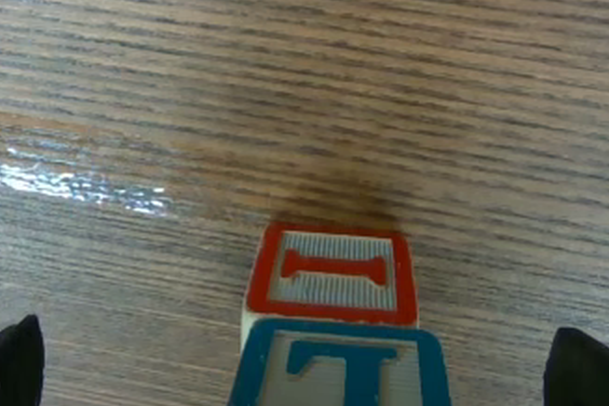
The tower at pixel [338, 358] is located 0.008 meters from the end effector's fingertips.
